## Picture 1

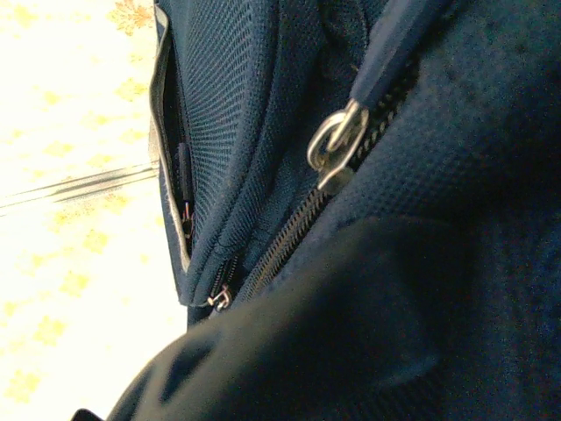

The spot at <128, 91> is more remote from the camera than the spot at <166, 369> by 483 millimeters.
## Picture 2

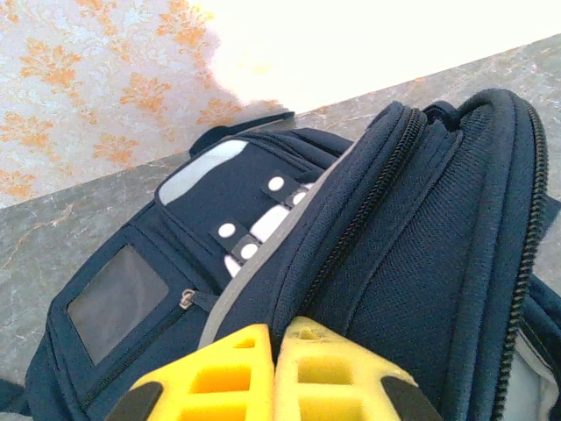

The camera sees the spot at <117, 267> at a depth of 285 millimeters.
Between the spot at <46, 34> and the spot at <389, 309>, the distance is 392 millimeters.
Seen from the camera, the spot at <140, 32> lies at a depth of 347 millimeters.
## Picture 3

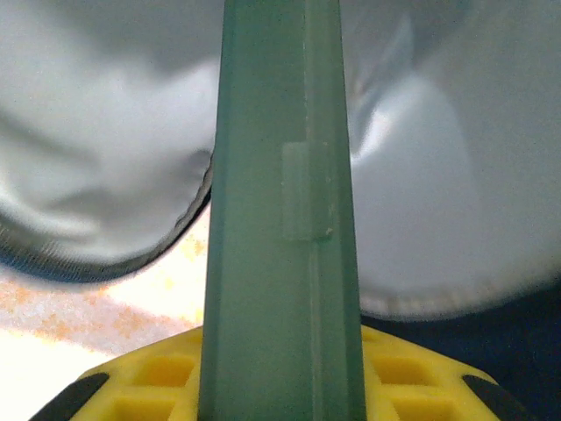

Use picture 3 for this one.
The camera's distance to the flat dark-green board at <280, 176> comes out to 63 millimeters.
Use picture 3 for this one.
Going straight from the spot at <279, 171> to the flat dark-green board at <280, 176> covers 1 millimeter.
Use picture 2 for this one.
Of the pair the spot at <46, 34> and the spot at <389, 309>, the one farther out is the spot at <46, 34>.
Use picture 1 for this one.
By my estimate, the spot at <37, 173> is 647 millimeters from the camera.
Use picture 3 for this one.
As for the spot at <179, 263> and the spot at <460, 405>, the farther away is the spot at <179, 263>.
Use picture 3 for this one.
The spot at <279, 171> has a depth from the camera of 64 millimeters.
